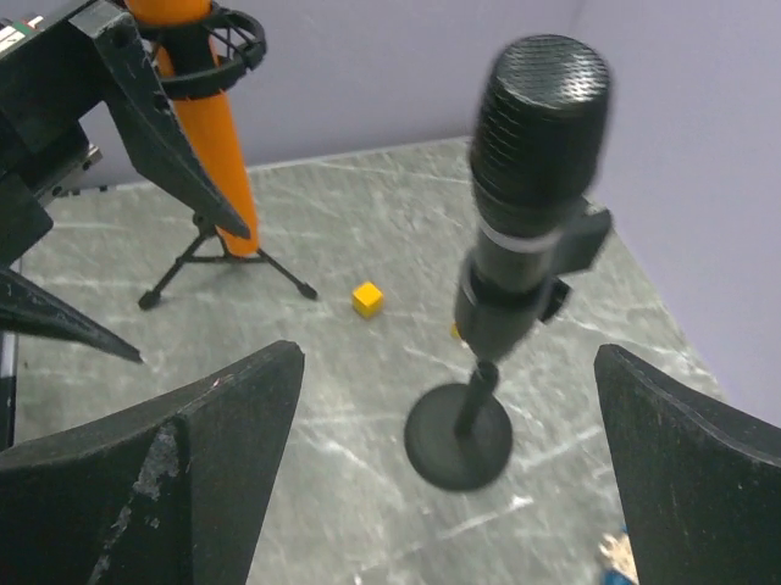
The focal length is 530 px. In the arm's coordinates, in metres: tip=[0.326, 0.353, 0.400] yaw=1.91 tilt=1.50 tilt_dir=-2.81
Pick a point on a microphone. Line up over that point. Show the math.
Microphone: pixel (537, 140)
Going straight down, the gripper lands at: (389, 572)
Gap right in the image ~ 0.021 m
Gap up in the image ~ 0.052 m
Image right, in the arm's axes = (cos(yaw), sin(yaw)) = (cos(1.91), sin(1.91)) = (-0.333, 0.943)
Image up, in the arm's axes = (-sin(yaw), cos(yaw)) = (-0.943, -0.333)
Move = gap right * image right + gap up * image up = 0.021 * (-0.333, 0.943) + 0.052 * (-0.943, -0.333) = (-0.056, 0.002) m
Target = tip + move = (0.326, 0.353) + (-0.056, 0.002) = (0.270, 0.355) m
Distance to move = sqrt((-0.056)**2 + 0.002**2) = 0.056 m
Lined up before the move (within 0.02 m)? 0.056 >= 0.02, so no
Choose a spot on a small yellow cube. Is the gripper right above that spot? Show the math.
Small yellow cube: pixel (367, 297)
Going straight down, the gripper lands at: (389, 572)
Gap right in the image ~ -0.049 m
Gap up in the image ~ 0.266 m
Image right, in the arm's axes = (cos(yaw), sin(yaw)) = (cos(1.91), sin(1.91)) = (-0.333, 0.943)
Image up, in the arm's axes = (-sin(yaw), cos(yaw)) = (-0.943, -0.333)
Move = gap right * image right + gap up * image up = -0.049 * (-0.333, 0.943) + 0.266 * (-0.943, -0.333) = (-0.235, -0.135) m
Target = tip + move = (0.326, 0.353) + (-0.235, -0.135) = (0.091, 0.218) m
Distance to move = sqrt((-0.235)**2 + (-0.135)**2) = 0.271 m
Lined up (within 0.02 m)? 0.271 >= 0.02, so no
